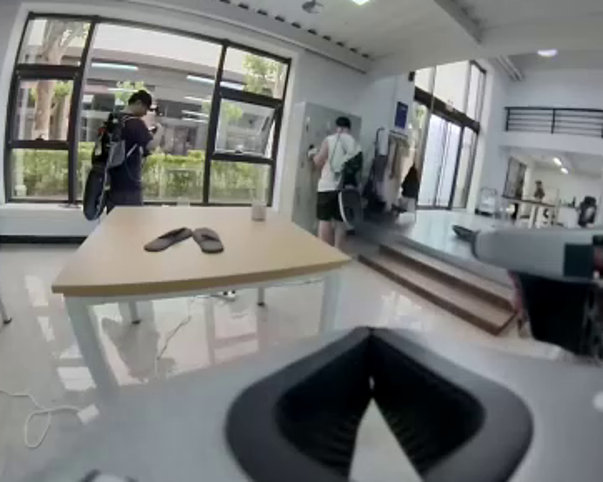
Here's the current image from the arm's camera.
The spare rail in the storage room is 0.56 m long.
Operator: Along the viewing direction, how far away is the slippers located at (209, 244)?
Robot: 0.99m.
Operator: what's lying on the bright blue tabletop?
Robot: Tabletop is light wood-coloured, not blue; dark footwear is on it.
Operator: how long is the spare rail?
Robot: The spare rail is 0.56 m long.
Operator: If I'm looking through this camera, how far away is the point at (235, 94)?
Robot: 2.95m.
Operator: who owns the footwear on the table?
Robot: Can't tell who owns it from a photo.
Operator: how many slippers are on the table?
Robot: There are two slippers on the table.
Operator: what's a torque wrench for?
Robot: It tightens a bolt or nut to a set torque.
